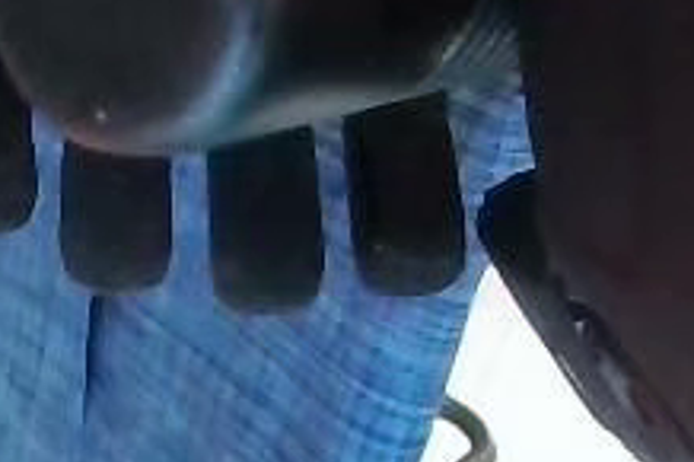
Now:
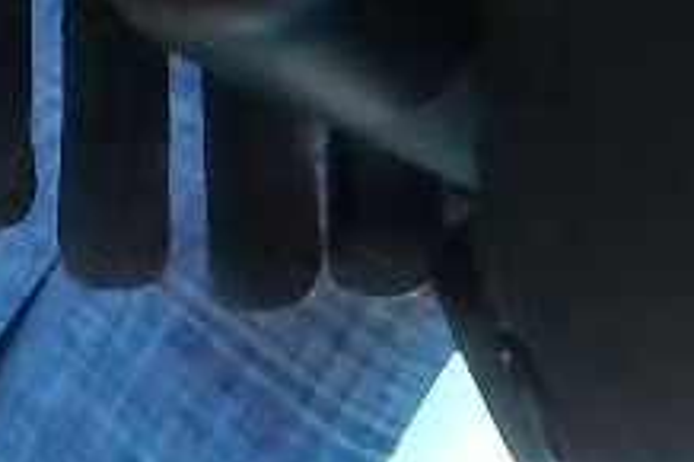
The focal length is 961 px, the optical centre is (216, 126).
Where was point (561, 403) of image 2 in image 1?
on the gripper
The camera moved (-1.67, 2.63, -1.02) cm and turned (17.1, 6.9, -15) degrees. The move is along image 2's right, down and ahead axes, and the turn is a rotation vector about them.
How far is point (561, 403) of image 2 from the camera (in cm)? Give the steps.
In image 1: it moves with the camera, so can't triangulate
Depth: about 8.0 cm
